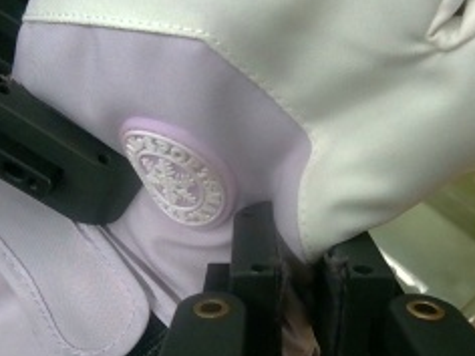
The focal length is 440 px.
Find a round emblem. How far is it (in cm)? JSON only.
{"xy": [182, 184], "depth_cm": 8.9}
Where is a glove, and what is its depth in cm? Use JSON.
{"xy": [310, 95], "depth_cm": 7.4}
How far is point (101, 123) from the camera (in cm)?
8.9
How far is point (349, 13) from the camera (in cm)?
6.9
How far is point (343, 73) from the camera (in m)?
0.072
